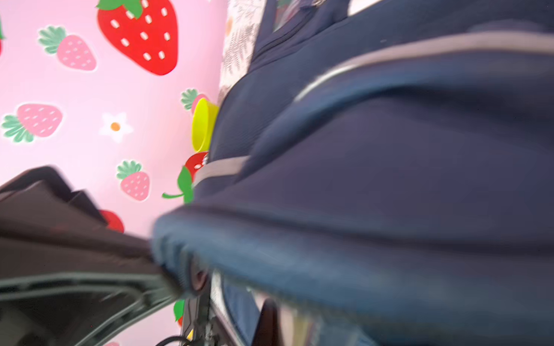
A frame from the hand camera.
(1) Please report the distance between the lens and the spot at pixel x=118, y=38. Answer in centimeters.
Solution: 56.6 cm
(2) is the spot at pixel x=193, y=98 more distant from the lens than the spot at pixel x=235, y=76
Yes or no?
Solution: yes
(3) What's the camera's distance to the spot at pixel x=121, y=80? Answer in centimeters.
Solution: 57.8 cm
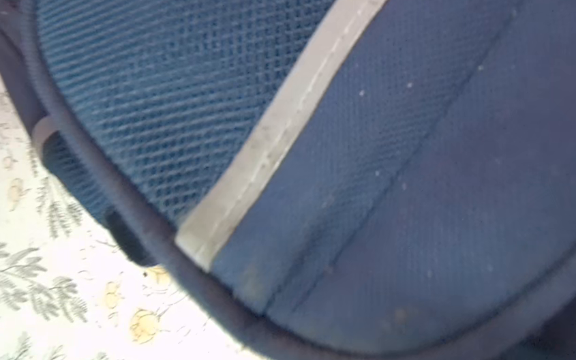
(4) Please report the distance between the lens and the spot at pixel x=204, y=256. Answer in centimeters.
Solution: 9.4 cm
(5) is the spot at pixel x=50, y=260 more distant from the lens than the spot at pixel x=507, y=110
Yes or no?
Solution: yes
(6) What's the camera's distance to the spot at pixel x=187, y=113? Answer in centimeters.
Solution: 10.0 cm
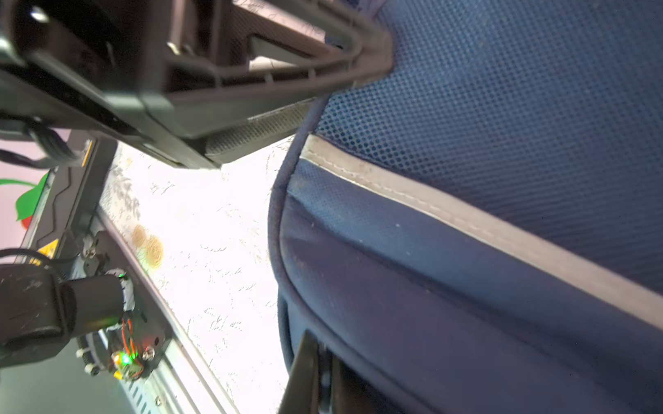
(7) Please report the distance between the lens and the spot at pixel x=333, y=368. Answer in centimeters.
Solution: 7.7 cm
(8) is the spot at pixel x=644, y=50 more distant from the lens than the spot at pixel x=128, y=284
Yes or no?
Solution: no
(9) What's the camera's distance to the spot at pixel x=601, y=113? Answer in centimeters.
Solution: 7.8 cm
